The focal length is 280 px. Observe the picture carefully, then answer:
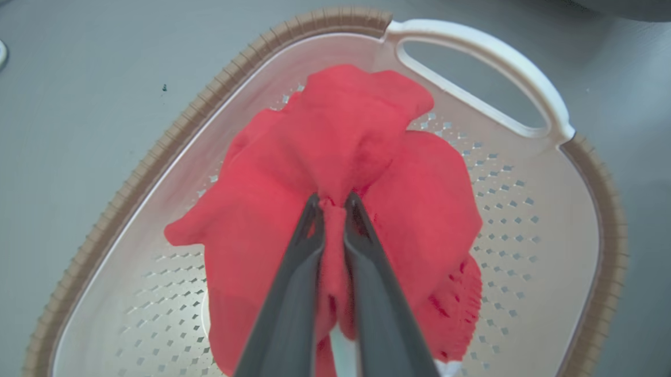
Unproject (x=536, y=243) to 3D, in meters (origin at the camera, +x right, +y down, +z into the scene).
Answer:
(0.128, 0.035, 0.174)

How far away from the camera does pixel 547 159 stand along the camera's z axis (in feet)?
0.520

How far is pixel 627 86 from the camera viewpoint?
0.308m

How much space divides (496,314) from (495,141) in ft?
0.374

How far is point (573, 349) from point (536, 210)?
8.1 cm

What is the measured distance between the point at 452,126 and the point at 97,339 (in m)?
0.268

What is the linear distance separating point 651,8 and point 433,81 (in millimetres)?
257

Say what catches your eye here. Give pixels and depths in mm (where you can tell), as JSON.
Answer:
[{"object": "white cable", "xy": [4, 54]}, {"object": "cream basket", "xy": [521, 224], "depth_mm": 188}]

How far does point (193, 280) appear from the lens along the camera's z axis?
255 millimetres

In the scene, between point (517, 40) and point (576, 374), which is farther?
point (517, 40)

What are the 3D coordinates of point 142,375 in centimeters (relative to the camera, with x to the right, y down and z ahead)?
(-13.1, 12.7, 19.0)

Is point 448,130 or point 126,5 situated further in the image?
point 126,5

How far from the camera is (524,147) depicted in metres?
0.167

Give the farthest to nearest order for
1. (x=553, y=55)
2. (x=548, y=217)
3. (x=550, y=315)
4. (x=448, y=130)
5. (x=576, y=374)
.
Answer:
(x=553, y=55) > (x=448, y=130) > (x=548, y=217) > (x=550, y=315) > (x=576, y=374)

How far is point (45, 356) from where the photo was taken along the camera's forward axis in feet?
0.471

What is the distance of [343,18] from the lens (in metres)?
0.162

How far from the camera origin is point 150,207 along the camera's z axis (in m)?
0.173

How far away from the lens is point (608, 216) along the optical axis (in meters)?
0.137
